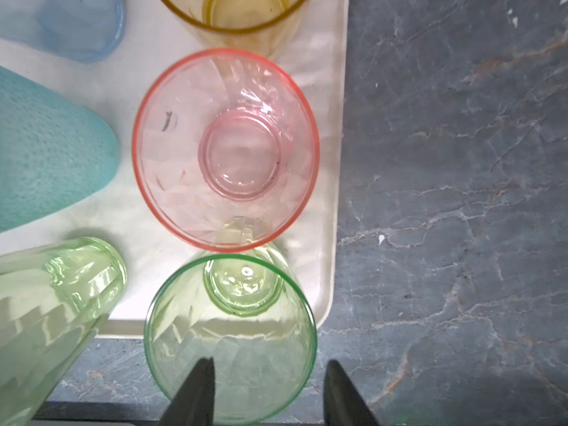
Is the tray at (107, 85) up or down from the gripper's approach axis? up
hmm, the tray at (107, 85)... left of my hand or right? left
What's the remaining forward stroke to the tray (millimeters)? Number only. 169
